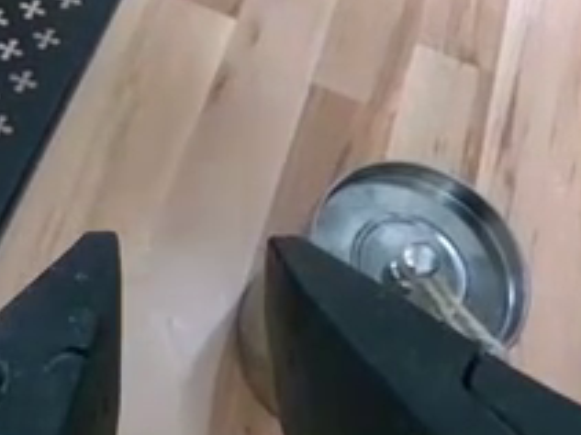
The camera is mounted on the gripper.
At what distance from the camera does the point at (337, 331) appear? 8.4cm
Depth to the point at (307, 320), please. 9.2cm
depth of the point at (403, 240) 32.4cm
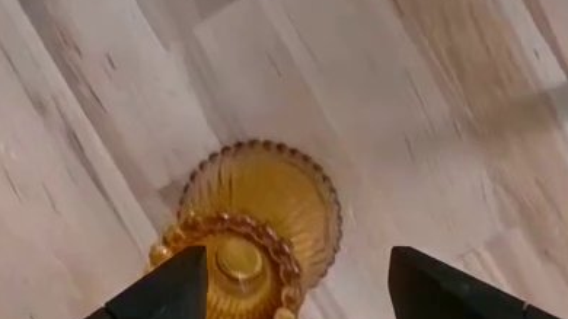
At what distance from the camera does the point at (296, 64) appear? 19.3cm
Depth to the point at (171, 209), please. 19.7cm
depth of the point at (510, 26) 18.8cm
